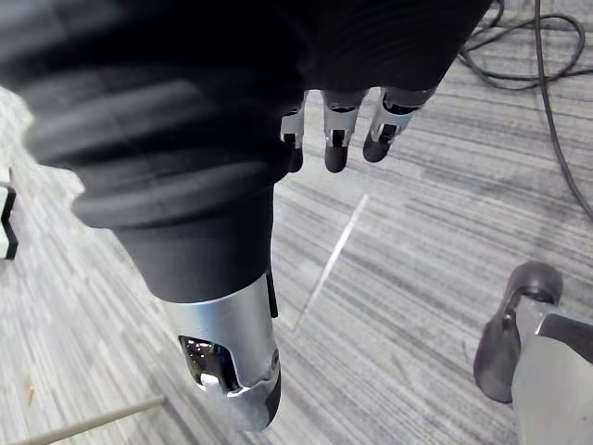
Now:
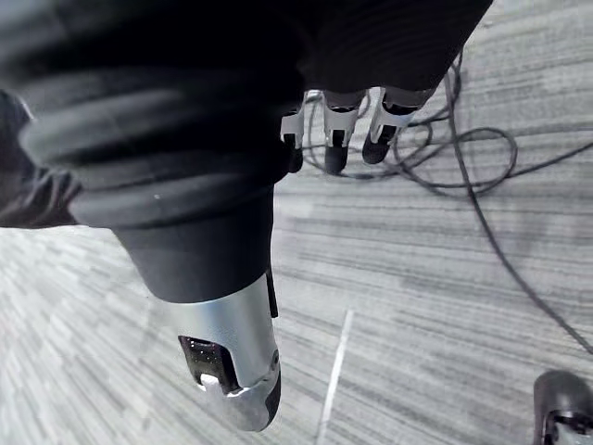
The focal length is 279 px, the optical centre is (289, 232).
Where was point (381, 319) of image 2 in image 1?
[392, 204]
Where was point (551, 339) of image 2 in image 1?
[545, 237]
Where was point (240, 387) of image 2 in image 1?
on the gripper
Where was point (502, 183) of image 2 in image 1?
[556, 81]
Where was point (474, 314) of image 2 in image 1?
[482, 208]
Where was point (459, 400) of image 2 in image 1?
[442, 276]
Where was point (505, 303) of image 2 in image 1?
[515, 201]
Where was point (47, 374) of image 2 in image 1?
[78, 226]
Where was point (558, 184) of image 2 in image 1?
out of view
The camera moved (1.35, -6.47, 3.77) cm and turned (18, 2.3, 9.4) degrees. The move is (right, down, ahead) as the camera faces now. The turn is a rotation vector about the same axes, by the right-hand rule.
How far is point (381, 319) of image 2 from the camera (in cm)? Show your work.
Match in image 1: (392, 204)
Lens distortion: small
Without the rotation = (392, 204) rotated by (-18, -2.3, -9.4) degrees = (382, 276)
Shift in y = 276 - 319 = -43 px
Pixels from centre = 276 - 232 = 44 px
Depth = (focal length * move down - pixels from centre * move ahead) / shift = (279 * (-6.47) - 44 * 3.77) / (-43) = (-1805.13 - 165.88) / (-43) = -1971.01 / (-43) = 45.8 cm
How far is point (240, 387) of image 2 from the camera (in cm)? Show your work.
Match in image 1: it moves with the camera, so can't triangulate
Estimated depth: about 7.3 cm
